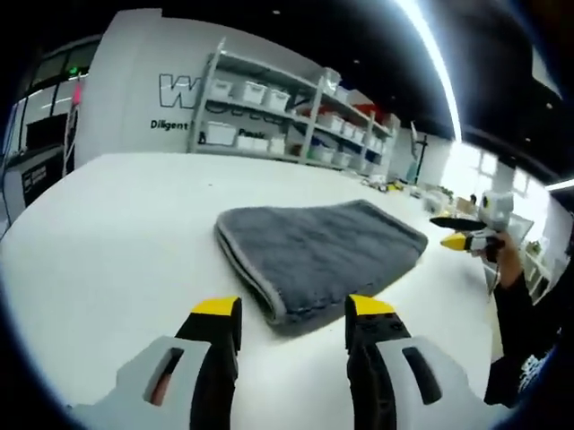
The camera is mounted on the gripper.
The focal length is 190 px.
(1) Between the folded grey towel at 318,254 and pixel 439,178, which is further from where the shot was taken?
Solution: Of pixel 439,178 and the folded grey towel at 318,254, the one sitting further away is pixel 439,178.
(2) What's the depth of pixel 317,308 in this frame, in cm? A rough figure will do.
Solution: From the lens, pixel 317,308 is about 13 cm away.
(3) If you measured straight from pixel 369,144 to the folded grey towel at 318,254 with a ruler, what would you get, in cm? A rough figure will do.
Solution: Pixel 369,144 and the folded grey towel at 318,254 are 380 cm apart.
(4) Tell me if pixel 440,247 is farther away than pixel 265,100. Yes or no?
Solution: no
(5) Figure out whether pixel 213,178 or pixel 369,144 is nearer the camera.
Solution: Between pixel 369,144 and pixel 213,178, the one that comes first in depth is pixel 213,178.
